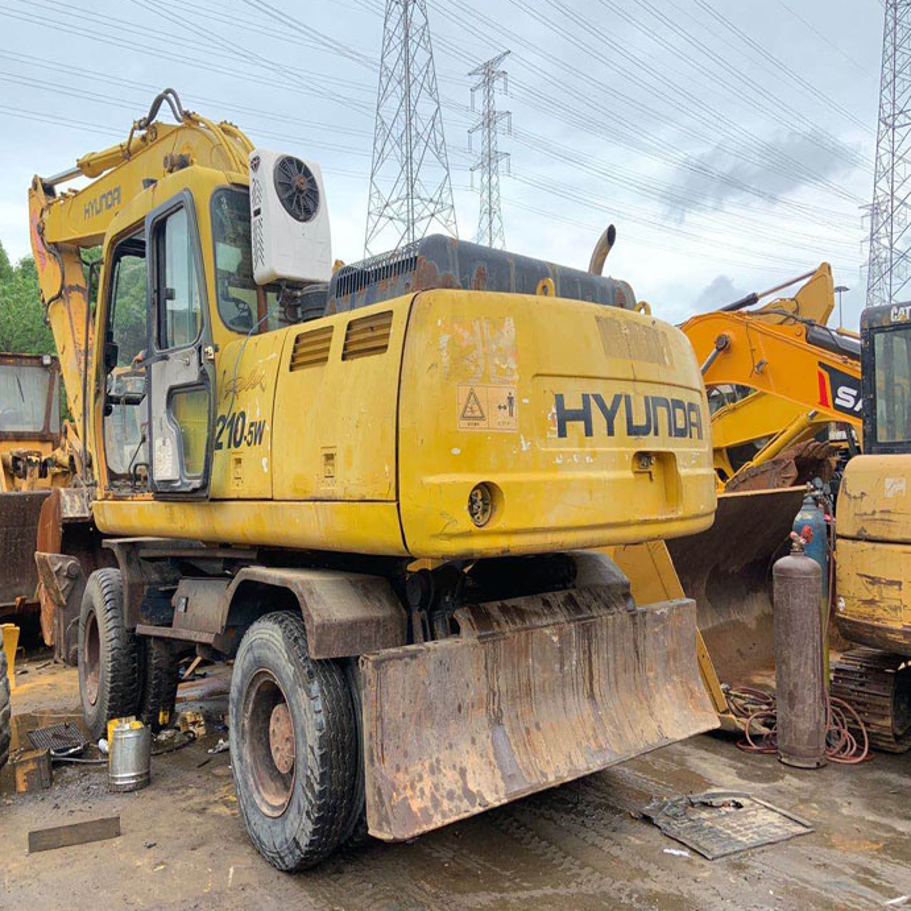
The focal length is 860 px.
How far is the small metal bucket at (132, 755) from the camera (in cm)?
457.8
